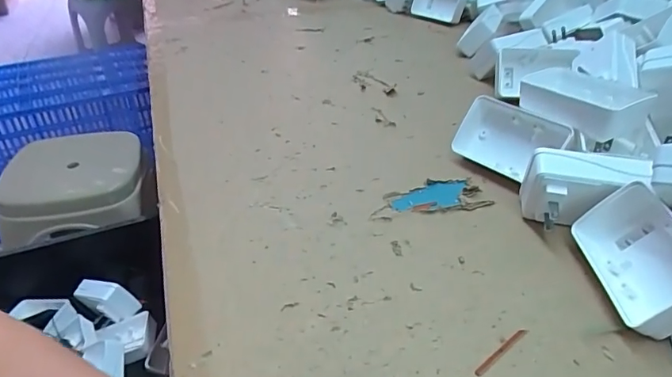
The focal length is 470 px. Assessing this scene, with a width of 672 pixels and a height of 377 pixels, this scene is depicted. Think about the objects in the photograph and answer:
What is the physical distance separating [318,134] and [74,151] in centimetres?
84.1

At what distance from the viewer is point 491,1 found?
74.4 cm

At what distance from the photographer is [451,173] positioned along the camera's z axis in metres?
0.411

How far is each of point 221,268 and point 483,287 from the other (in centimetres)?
17.3

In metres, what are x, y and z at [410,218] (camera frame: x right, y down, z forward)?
(0.057, 0.023, 0.361)

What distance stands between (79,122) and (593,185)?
161.8 centimetres

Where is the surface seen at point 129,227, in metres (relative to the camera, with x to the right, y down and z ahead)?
(-0.300, 0.057, 0.683)

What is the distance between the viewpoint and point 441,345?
0.265 metres

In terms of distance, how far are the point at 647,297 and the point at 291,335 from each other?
8.57 inches

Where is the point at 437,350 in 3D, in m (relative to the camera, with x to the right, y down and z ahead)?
(0.057, 0.091, 0.263)

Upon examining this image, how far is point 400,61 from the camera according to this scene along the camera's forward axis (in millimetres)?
647

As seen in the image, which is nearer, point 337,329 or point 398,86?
point 337,329

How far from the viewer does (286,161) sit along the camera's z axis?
0.428 m

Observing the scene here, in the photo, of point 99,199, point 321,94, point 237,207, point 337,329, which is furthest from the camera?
point 99,199

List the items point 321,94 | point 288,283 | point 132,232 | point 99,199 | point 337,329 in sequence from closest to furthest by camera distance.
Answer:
point 337,329 → point 288,283 → point 321,94 → point 132,232 → point 99,199

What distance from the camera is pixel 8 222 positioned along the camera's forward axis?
3.086 ft

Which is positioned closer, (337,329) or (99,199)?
(337,329)

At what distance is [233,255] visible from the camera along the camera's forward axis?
12.85 inches

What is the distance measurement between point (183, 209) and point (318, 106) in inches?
8.61

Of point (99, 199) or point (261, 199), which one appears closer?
point (261, 199)

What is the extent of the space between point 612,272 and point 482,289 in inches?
3.40

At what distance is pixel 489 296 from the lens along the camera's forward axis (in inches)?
11.60

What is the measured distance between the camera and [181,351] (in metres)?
0.259
